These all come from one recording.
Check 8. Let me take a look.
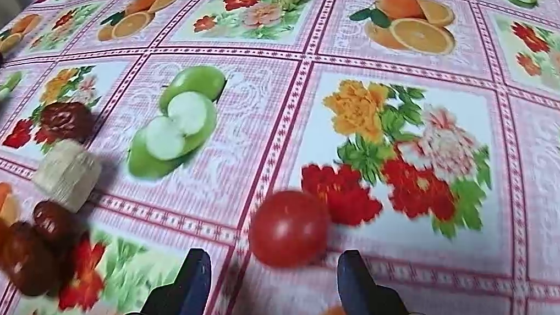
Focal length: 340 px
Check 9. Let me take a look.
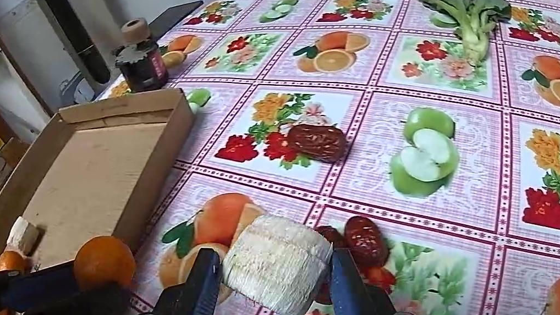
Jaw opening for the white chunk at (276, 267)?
3.3 centimetres
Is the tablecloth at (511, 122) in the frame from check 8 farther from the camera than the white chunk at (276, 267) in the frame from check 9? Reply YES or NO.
YES
